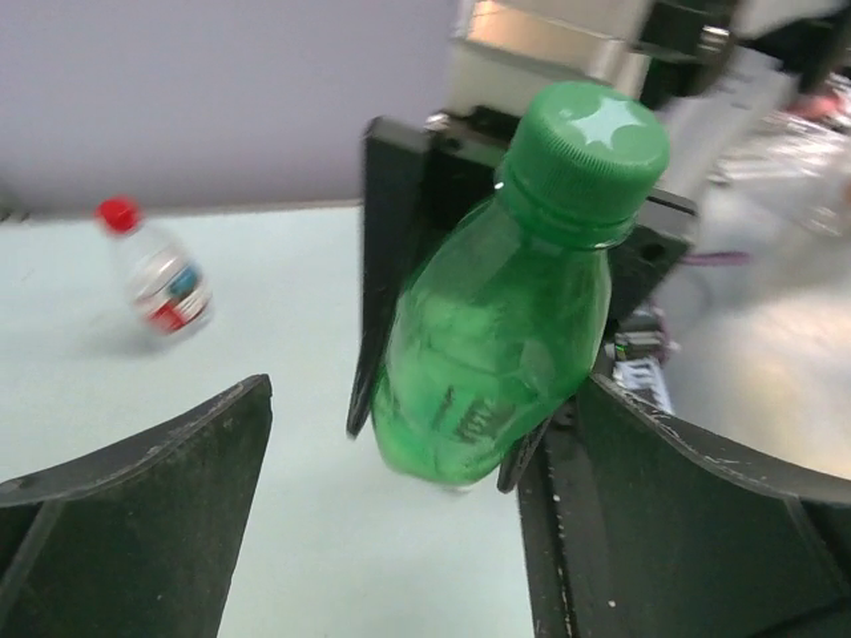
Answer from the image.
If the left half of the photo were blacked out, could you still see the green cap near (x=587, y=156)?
yes
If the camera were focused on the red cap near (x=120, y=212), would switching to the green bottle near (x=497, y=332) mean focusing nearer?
yes
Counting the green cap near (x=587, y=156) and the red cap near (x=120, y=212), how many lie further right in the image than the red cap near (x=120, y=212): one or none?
one
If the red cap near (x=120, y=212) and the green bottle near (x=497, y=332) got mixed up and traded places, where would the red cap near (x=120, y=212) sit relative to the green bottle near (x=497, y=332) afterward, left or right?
right
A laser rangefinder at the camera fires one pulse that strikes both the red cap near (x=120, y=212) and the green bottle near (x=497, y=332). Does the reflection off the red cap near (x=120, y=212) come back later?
yes
